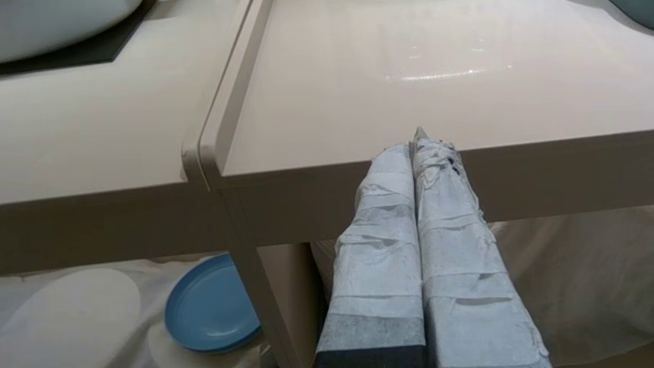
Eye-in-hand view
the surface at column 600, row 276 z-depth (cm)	66.6
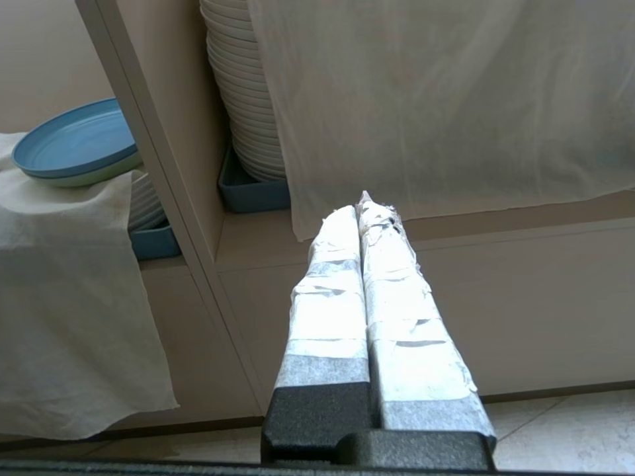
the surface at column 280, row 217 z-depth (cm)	52.6
